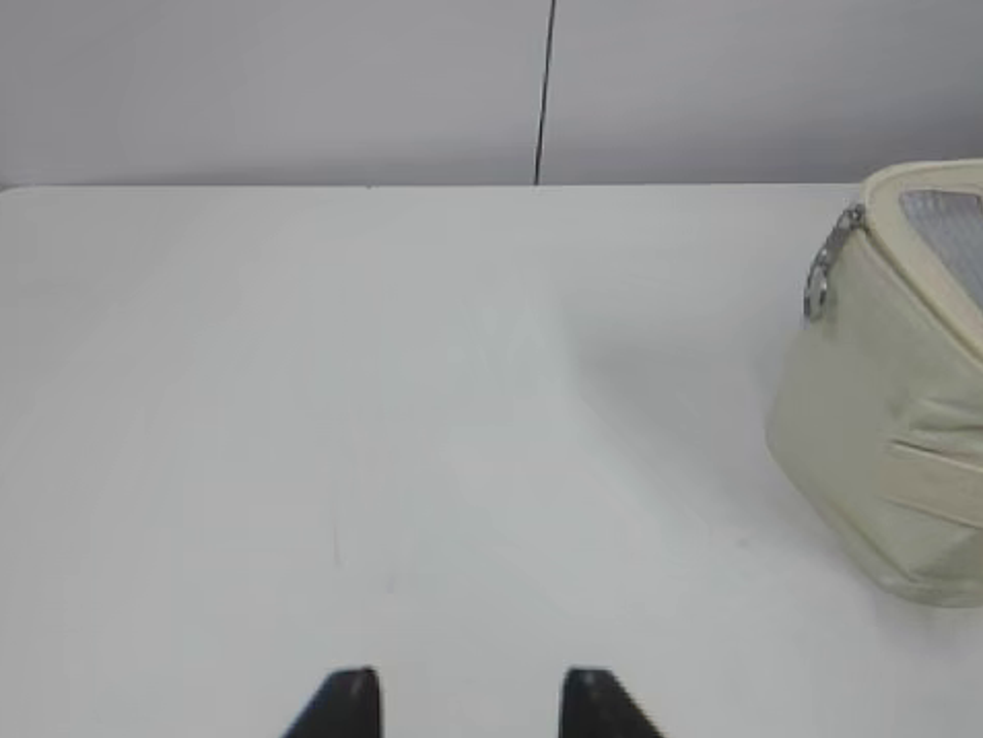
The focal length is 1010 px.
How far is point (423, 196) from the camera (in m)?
0.717
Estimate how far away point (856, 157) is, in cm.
77.2
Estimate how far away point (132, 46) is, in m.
0.666
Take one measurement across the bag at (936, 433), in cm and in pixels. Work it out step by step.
Physical span ≈ 19.5 cm
Endpoints: (936, 163), (936, 605)
Apparent span = 605 - 163 = 442 px
